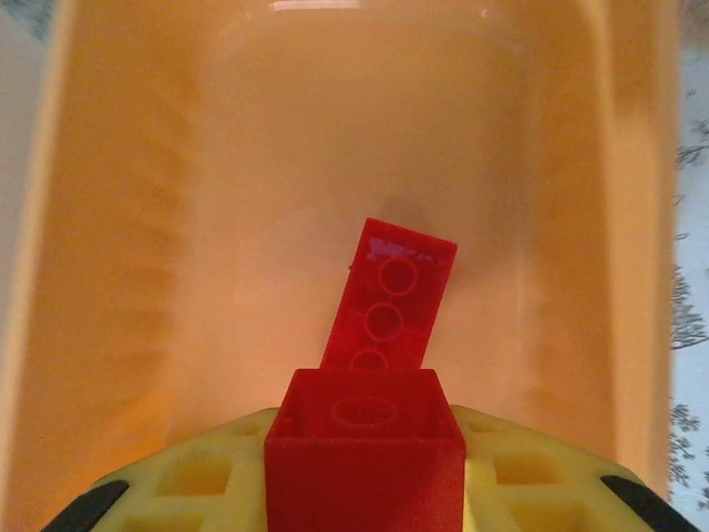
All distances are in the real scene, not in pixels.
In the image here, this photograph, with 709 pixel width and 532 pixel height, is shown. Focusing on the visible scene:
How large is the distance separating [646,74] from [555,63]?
0.05 m

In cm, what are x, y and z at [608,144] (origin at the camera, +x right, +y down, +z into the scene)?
(7.2, -3.5, 12.3)

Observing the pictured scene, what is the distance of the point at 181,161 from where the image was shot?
169 millimetres

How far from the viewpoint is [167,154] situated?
0.16 metres

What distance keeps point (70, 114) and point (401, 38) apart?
0.402 ft

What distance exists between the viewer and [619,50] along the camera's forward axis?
0.395 ft

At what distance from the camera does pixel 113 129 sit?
5.31 inches

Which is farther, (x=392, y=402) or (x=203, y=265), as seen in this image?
(x=203, y=265)

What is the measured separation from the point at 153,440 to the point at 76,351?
54 millimetres

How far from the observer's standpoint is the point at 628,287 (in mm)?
108

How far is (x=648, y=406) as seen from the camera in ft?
0.32

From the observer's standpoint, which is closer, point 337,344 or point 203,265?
point 337,344

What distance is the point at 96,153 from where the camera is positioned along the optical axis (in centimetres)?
12.9

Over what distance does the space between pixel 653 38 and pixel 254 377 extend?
164 mm

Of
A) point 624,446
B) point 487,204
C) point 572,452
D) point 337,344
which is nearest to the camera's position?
point 572,452

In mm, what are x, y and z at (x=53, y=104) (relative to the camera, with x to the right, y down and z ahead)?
(-83, -44, 116)

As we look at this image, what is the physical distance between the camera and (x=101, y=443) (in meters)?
0.14

